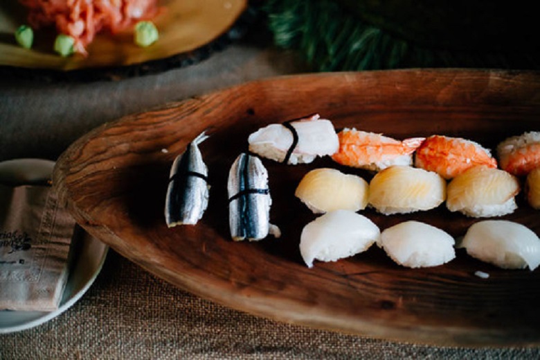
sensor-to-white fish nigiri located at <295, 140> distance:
0.535 m
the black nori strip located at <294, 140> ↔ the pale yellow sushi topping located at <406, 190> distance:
0.087 m
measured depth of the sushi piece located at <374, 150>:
0.533 m
